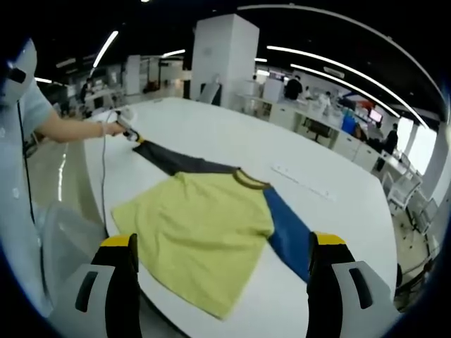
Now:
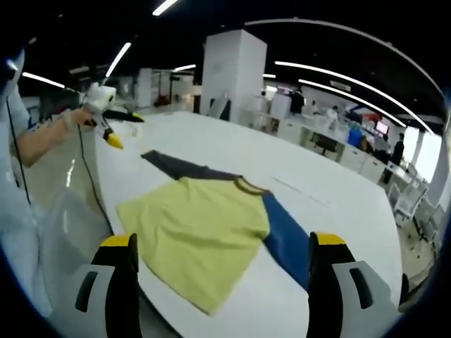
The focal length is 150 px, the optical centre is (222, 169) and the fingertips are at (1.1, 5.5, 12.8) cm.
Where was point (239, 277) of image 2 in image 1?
[247, 280]
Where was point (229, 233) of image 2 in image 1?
[232, 233]
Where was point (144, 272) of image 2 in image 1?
[147, 279]
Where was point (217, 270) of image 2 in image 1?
[223, 273]
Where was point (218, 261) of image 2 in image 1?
[224, 264]
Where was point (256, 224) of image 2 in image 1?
[259, 221]
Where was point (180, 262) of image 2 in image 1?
[184, 267]
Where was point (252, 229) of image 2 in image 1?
[257, 228]
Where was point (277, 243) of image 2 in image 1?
[282, 241]
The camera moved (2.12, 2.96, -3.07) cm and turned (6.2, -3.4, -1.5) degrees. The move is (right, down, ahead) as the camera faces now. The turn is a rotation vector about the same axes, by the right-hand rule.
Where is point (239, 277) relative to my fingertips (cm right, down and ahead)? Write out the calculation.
Match in image 1: (247, 280)
Lens distortion: too large to triangulate
Depth by eye ≈ 23.8 cm
Right of the camera ≈ 3.3 cm
Down from the camera ≈ 21.3 cm
Offset = (right, down, depth) − fingertips = (3.3, 21.3, 23.8) − (1.1, 5.5, 12.8) = (2.2, 15.8, 11.0) cm
Between the fingers? no
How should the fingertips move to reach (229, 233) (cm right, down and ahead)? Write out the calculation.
Match in image 1: (232, 233)
Lens distortion: small
Corrected for the turn = (232, 233) rotated by (-6.2, 3.4, 1.5) degrees = (240, 254)
Parallax in y = 254 − 233 = 21 px
Pixels from centre = 254 − 169 = 85 px
Depth = (focal length × move down − pixels from centre × move ahead) ÷ parallax = (150 × 2.96 − 85 × (-3.07)) ÷ 21 = (444 − (-260.95)) ÷ 21 = 704.95 ÷ 21 = 33.6 cm
Right of the camera ≈ 1.6 cm
Down from the camera ≈ 15.3 cm
Offset = (right, down, depth) − fingertips = (1.6, 15.3, 33.6) − (1.1, 5.5, 12.8) = (0.5, 9.8, 20.8) cm
Between the fingers? no
